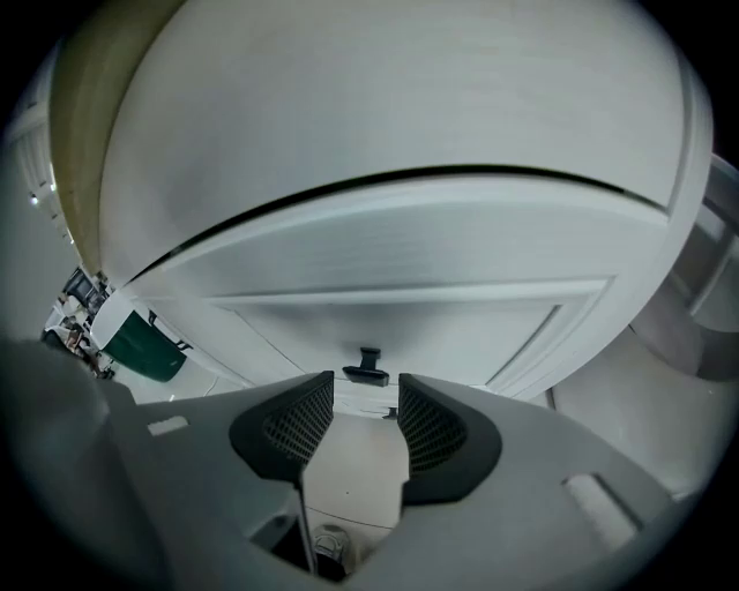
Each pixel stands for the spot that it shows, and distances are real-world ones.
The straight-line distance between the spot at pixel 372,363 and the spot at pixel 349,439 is 53 centimeters.
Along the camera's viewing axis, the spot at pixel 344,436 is 45 centimeters out.
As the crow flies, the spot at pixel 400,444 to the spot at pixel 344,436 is 17 centimeters.
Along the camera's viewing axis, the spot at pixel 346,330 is 11 centimeters out.
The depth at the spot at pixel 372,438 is 44 centimeters.
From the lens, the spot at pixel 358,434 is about 45 centimeters away.
